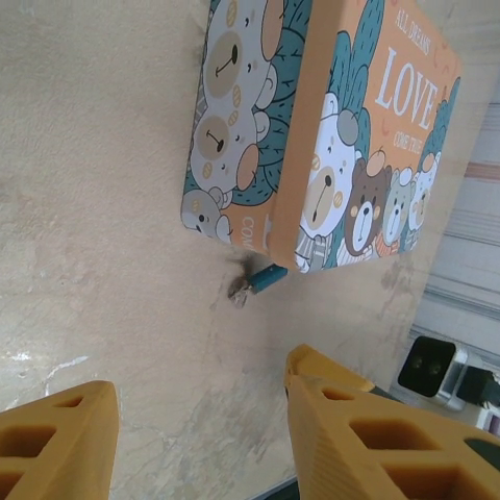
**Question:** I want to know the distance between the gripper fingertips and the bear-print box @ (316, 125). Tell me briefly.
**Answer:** Distance from the fingertips to the bear-print box @ (316, 125): 11.4 cm.

